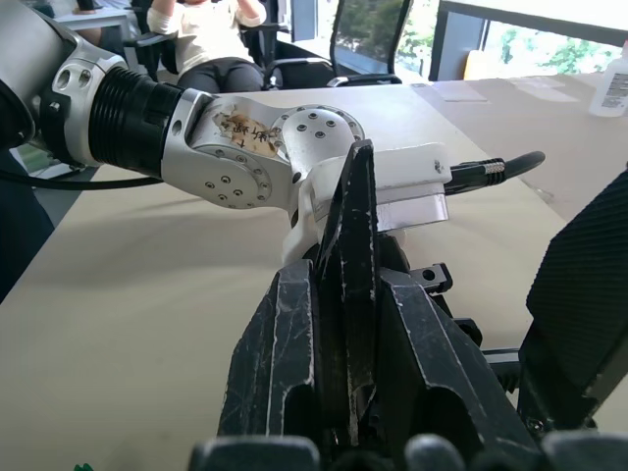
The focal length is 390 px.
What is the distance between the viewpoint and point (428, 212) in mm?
125

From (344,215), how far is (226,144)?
145 millimetres

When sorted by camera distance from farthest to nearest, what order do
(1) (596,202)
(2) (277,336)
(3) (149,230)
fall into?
(3) (149,230)
(1) (596,202)
(2) (277,336)

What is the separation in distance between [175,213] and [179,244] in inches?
1.68

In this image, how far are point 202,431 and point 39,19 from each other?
0.23m

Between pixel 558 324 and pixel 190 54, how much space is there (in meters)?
1.93

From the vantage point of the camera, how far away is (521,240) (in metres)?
0.27

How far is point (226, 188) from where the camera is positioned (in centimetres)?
22.6

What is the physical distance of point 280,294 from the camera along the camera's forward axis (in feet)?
0.24

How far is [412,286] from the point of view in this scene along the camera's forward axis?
7.8cm

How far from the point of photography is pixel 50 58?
0.20 metres

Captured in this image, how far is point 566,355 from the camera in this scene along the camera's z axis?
0.09m

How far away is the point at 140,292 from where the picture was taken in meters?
0.24

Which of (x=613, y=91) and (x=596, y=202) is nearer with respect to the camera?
(x=596, y=202)

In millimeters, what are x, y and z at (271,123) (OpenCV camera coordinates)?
(-25, -62, 223)

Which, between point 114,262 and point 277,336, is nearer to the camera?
point 277,336

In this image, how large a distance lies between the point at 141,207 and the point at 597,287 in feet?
1.01

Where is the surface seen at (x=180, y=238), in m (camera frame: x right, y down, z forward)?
(-0.098, 0.006, 0.281)

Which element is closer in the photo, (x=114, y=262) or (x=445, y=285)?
(x=445, y=285)

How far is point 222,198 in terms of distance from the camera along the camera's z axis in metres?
0.23

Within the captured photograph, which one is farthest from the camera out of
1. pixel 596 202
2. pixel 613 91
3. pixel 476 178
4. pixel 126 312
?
pixel 613 91

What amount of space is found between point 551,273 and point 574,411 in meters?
0.04

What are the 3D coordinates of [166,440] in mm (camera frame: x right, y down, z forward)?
(-63, 88, 161)
